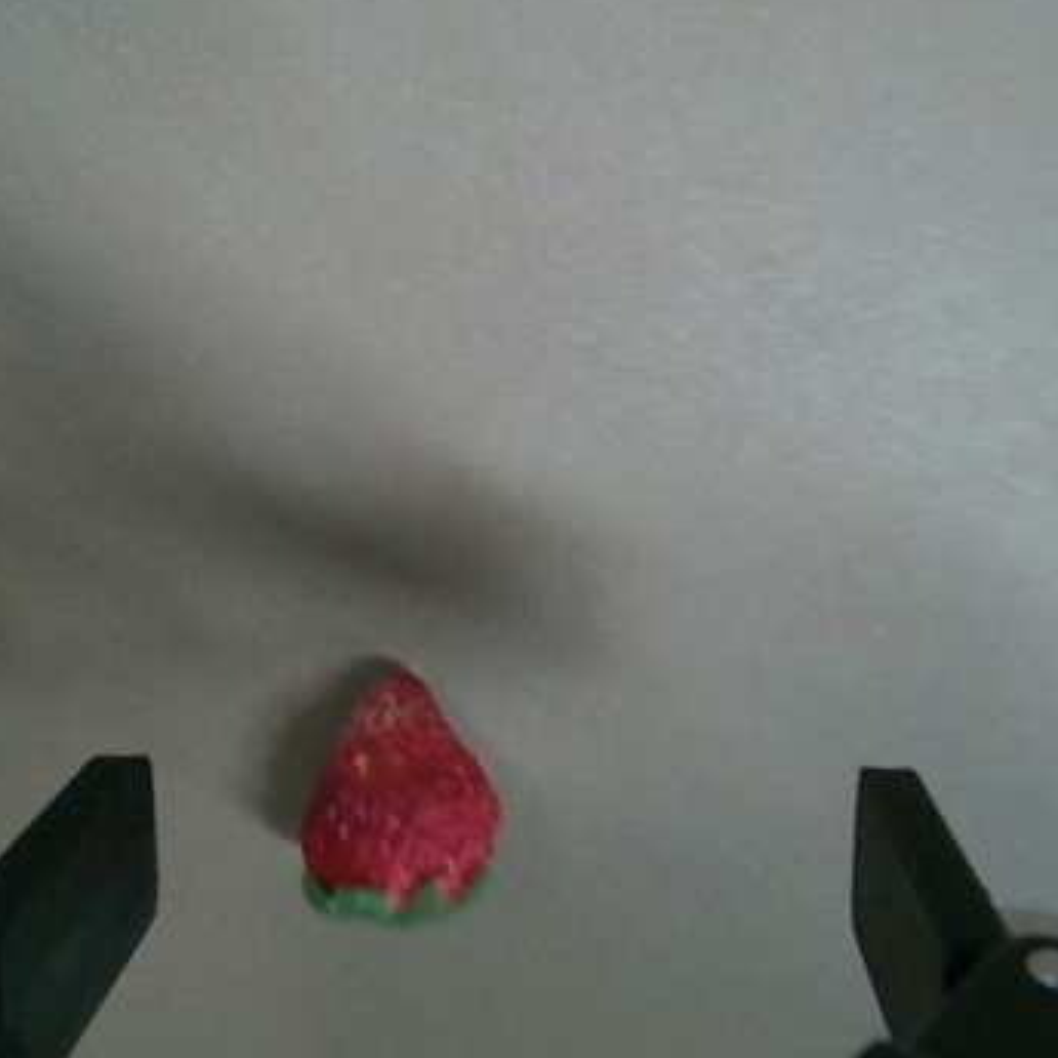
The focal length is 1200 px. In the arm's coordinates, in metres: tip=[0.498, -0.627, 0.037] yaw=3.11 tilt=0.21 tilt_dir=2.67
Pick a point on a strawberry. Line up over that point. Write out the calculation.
Strawberry: at (404, 810)
Going straight down, the gripper lands at: (499, 806)
Offset right in the image: about -0.014 m
Offset up in the image: about 0.005 m
Image right, in the arm's axes = (cos(yaw), sin(yaw)) = (cos(3.11), sin(3.11)) = (-1.000, 0.032)
Image up, in the arm's axes = (-sin(yaw), cos(yaw)) = (-0.032, -1.000)
Move = offset right * image right + offset up * image up = -0.014 * (-1.000, 0.032) + 0.005 * (-0.032, -1.000) = (0.014, -0.005) m
New position = tip + move = (0.498, -0.627) + (0.014, -0.005) = (0.512, -0.632) m
Length of the move = sqrt(0.014^2 + (-0.005)^2) = 0.015 m
Already lined up (within 0.02 m)? 0.015 < 0.02, so yes
